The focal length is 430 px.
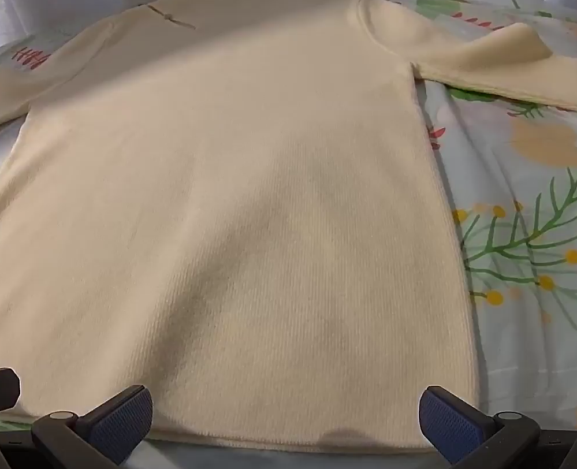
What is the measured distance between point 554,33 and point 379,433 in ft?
1.616

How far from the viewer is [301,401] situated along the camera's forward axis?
20.1 centimetres

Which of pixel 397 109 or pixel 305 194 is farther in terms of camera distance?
pixel 397 109

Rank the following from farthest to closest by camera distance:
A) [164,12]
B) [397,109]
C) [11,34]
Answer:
[11,34] → [164,12] → [397,109]

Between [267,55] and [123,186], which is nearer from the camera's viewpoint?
[123,186]

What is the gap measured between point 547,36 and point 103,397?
55.7cm

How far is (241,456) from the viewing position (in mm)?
186

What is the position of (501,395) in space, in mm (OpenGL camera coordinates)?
(112, -81, -194)

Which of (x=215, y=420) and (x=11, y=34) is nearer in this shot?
(x=215, y=420)

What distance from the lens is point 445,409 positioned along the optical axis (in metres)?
0.109

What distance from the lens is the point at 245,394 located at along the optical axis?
8.03 inches

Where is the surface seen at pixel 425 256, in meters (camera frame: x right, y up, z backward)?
(0.082, -0.012, -0.249)

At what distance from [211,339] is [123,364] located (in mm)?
50

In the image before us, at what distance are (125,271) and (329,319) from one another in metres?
0.128

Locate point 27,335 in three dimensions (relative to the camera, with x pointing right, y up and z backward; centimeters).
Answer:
(-16.5, -5.9, -23.0)

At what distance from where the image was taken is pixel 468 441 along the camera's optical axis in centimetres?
9.4

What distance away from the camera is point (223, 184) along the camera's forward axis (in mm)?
290

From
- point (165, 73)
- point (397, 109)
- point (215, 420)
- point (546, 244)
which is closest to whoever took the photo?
point (215, 420)

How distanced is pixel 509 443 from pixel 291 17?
0.490 metres

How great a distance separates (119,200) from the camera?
0.293 meters

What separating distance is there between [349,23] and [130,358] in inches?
16.13

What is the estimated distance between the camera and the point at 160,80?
15.35 inches

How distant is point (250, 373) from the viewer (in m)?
0.211
